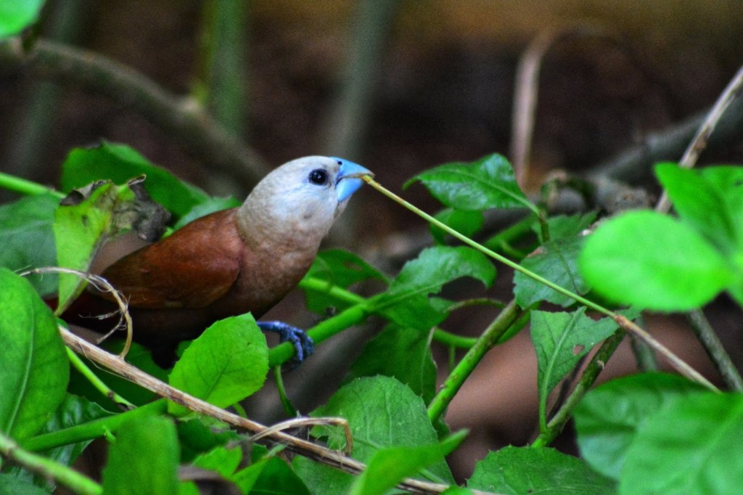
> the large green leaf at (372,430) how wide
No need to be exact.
4 centimeters
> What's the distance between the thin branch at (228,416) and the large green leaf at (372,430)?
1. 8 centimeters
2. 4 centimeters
2
